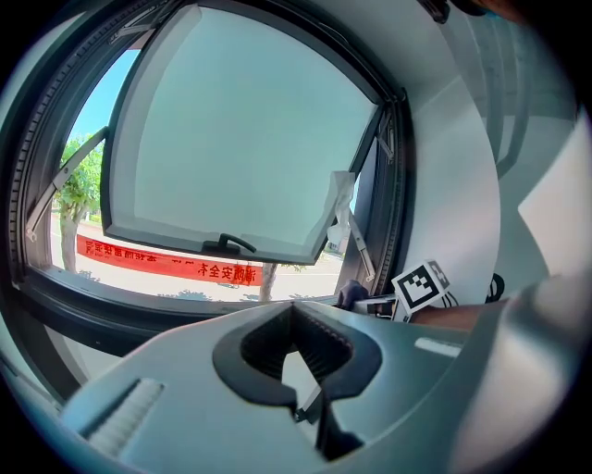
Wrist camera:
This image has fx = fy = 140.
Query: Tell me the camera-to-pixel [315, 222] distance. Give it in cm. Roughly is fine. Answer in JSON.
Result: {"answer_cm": 56}
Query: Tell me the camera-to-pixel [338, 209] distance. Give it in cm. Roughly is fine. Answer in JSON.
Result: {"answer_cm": 49}
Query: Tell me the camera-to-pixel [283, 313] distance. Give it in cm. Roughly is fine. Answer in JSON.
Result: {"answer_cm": 9}
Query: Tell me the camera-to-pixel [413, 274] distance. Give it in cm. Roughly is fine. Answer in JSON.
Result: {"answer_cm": 17}
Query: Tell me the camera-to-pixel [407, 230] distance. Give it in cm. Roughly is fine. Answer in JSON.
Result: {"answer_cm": 35}
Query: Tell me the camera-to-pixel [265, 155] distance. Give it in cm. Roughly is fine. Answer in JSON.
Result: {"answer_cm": 37}
